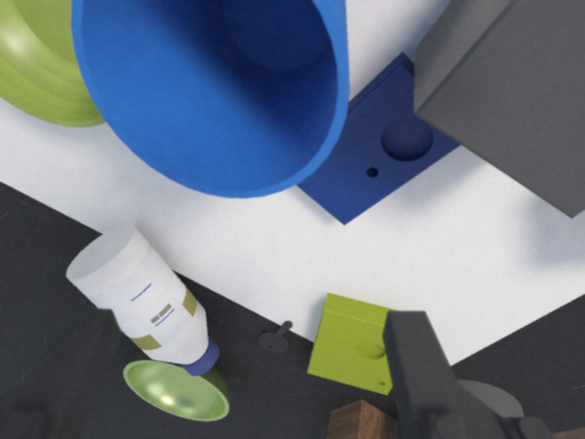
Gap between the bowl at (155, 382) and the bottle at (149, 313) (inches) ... 0.2
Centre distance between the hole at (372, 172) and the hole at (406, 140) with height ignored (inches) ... 0.9
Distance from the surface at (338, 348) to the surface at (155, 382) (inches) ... 8.1
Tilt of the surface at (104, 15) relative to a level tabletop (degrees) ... 81
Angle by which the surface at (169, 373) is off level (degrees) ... 37
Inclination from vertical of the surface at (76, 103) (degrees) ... 21
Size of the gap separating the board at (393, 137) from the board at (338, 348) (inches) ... 2.9
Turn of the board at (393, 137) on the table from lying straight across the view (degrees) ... 50
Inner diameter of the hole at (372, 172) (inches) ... 0.2
